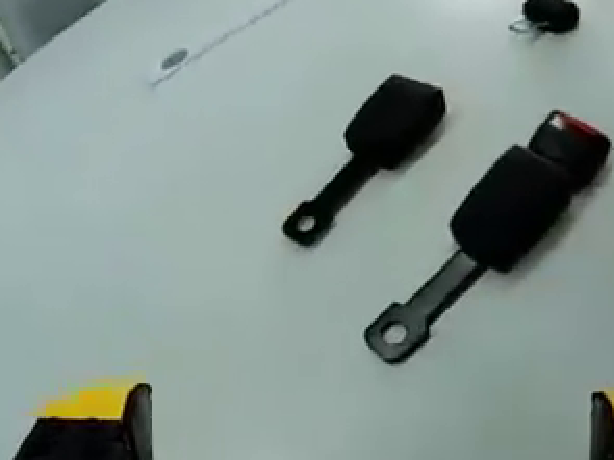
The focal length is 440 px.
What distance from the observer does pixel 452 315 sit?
0.789ft

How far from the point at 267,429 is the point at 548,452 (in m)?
0.15

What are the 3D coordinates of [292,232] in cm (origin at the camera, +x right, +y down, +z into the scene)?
(-1.0, 0.2, 30.1)

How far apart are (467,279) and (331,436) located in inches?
4.71

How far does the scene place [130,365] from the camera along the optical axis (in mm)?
284

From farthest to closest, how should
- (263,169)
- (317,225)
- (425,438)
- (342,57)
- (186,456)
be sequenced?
(342,57) > (263,169) > (317,225) > (186,456) > (425,438)

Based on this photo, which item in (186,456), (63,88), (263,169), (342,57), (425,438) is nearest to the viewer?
(425,438)

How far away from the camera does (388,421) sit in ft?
0.72

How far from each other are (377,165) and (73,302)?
10.76 inches

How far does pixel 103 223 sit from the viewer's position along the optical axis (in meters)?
0.38

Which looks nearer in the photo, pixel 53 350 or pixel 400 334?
pixel 400 334

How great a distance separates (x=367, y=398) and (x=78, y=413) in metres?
0.17

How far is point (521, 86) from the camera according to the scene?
0.32 meters

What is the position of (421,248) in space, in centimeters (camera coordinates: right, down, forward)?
(7.2, 1.3, 27.1)

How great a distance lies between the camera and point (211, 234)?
33.1 cm

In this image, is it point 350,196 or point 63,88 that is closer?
point 350,196

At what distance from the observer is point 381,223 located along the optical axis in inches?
11.46

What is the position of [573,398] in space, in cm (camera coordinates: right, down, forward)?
(13.6, 9.4, 19.0)

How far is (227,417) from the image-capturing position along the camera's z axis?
24.5 centimetres

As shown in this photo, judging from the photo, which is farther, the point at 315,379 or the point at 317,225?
the point at 317,225

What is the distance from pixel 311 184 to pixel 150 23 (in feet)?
1.68

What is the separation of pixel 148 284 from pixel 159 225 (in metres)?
0.05

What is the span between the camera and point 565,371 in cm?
20.0
